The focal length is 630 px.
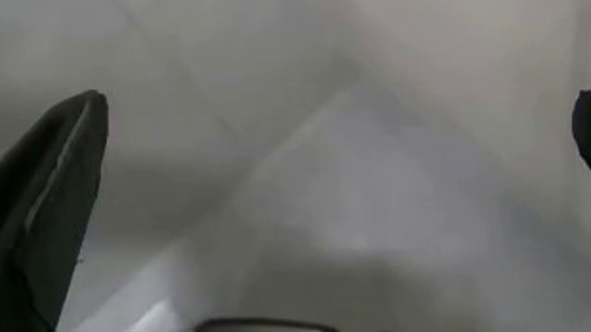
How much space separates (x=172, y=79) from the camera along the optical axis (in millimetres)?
811

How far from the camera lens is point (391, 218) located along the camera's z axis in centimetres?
93.2

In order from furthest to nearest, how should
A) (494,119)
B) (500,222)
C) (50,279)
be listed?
1. (500,222)
2. (494,119)
3. (50,279)

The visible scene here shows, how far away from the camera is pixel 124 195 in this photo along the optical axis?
0.907 metres

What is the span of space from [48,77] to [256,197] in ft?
1.382

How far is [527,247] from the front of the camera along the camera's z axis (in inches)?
33.29

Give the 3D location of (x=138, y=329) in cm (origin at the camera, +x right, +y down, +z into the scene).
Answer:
(-25.3, 26.1, 102.4)

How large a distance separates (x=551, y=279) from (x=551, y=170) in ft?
0.782

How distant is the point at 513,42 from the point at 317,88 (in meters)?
0.516

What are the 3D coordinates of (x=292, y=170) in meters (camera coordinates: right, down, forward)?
(-0.005, 0.007, 1.027)

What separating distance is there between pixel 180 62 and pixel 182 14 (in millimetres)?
71

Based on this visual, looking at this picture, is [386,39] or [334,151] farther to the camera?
[334,151]

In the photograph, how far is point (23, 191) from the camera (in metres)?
0.101

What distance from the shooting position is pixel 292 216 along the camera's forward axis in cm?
99.5

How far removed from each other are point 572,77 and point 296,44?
49.5 cm

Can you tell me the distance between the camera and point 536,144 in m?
0.621

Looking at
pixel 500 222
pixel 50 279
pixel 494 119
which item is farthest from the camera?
pixel 500 222

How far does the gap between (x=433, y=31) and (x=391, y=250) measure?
1.284ft

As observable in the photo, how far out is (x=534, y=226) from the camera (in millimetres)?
855

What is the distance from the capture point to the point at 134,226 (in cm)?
96.3

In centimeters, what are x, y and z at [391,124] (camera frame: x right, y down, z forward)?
(15.2, -6.6, 99.0)

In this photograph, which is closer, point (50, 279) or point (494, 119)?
point (50, 279)
